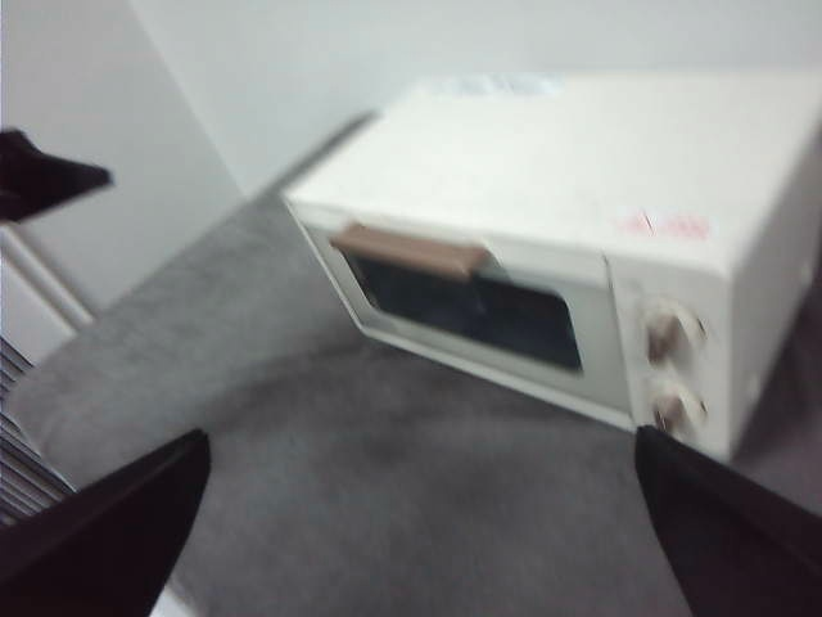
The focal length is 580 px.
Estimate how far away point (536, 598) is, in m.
0.390
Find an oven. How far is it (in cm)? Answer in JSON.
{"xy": [578, 156], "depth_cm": 38.8}
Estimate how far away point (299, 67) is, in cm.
109.2
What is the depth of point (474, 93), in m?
0.519
